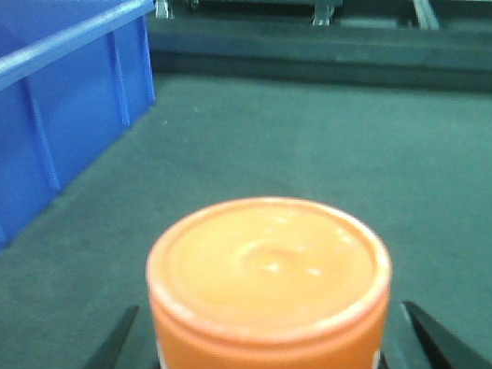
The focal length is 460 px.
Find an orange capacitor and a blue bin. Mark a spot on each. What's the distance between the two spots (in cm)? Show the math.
Orange capacitor: at (269, 287), depth ≈ 8.1 cm
Blue bin: at (60, 74), depth ≈ 52.9 cm
Gap across the image ≈ 28.4 cm
Depth gap = 52.9 - 8.1 = 44.8 cm
Straight-line distance = √(gap across the image² + depth gap²) = √(28.4² + 44.8²) = 53.0 cm
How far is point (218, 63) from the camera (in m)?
0.92
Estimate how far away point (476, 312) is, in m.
0.41
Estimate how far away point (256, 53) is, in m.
0.90
